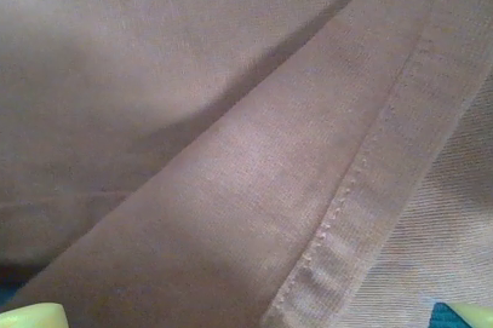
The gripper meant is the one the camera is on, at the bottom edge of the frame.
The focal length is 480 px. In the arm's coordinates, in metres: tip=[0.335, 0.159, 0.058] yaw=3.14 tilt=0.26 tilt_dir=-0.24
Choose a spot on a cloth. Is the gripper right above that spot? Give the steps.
Cloth: at (263, 104)
Spot straight below the gripper: (277, 248)
Error right in the picture ~ -0.006 m
Error up in the picture ~ 0.032 m
Picture right, in the arm's axes = (cos(yaw), sin(yaw)) = (cos(3.14), sin(3.14)) = (-1.000, 0.002)
Picture up, in the arm's axes = (-sin(yaw), cos(yaw)) = (-0.002, -1.000)
Move = error right * picture right + error up * picture up = -0.006 * (-1.000, 0.002) + 0.032 * (-0.002, -1.000) = (0.006, -0.032) m
Goal = tip + move = (0.335, 0.159) + (0.006, -0.032) = (0.341, 0.127) m
Length of the move = sqrt(0.006**2 + (-0.032)**2) = 0.033 m
Lined up (within 0.02 m)? 0.033 >= 0.02, so no
